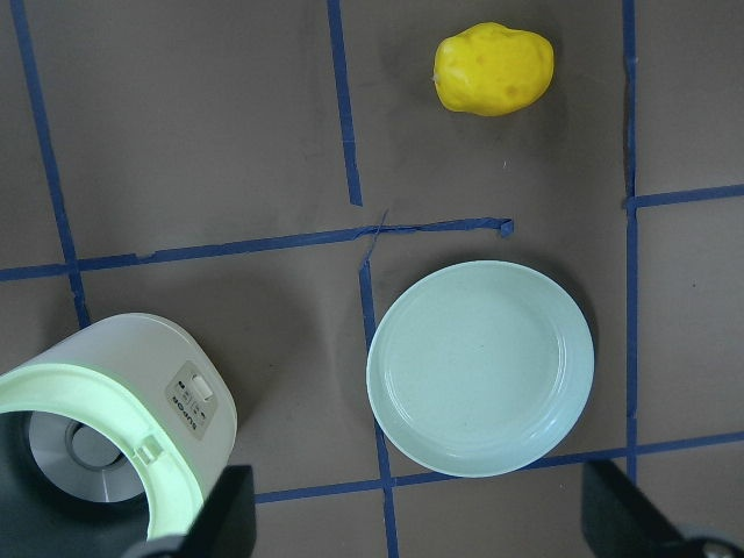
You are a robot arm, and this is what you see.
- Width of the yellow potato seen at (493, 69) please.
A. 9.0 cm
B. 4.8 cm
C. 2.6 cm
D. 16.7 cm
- A. 9.0 cm
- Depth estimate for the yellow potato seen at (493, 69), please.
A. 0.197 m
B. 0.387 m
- B. 0.387 m
